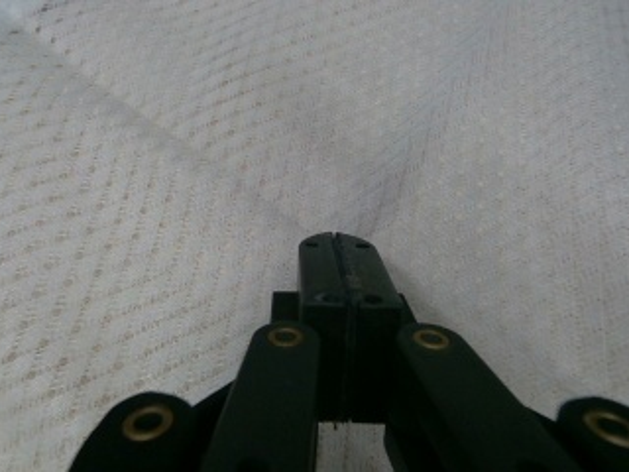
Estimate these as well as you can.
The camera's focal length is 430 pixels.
What's the distance to pixel (295, 335) from the camera position (centimeters)?
=> Roughly 7.1 cm.
Could you estimate how far pixel (368, 79) is from the camera (centimeters)?
=> 14.1 cm from the camera.
Please tell me the depth of pixel (441, 168) as seen from the camera. Report lengths in centimeters.
=> Close to 12.9 cm.
depth from camera for pixel (50, 410)
Report lengths in centimeters.
=> 9.8 cm.
I'd like the distance from the camera to pixel (600, 193). Report lengths in centimeters.
=> It's 12.8 cm away.
At what distance from the camera does pixel (160, 138) appear (centimeters)?
=> It's 12.8 cm away.
